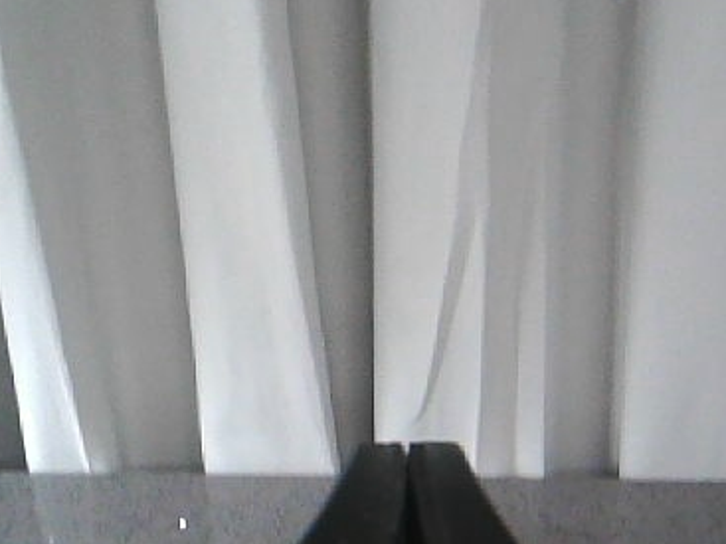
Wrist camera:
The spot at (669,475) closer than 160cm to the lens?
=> yes
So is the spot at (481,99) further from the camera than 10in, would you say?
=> yes
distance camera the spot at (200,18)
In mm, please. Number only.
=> 612
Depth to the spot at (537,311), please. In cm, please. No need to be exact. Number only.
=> 68
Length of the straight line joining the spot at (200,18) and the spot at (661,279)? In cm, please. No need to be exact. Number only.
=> 34
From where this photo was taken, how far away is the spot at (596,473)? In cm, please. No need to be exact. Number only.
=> 75
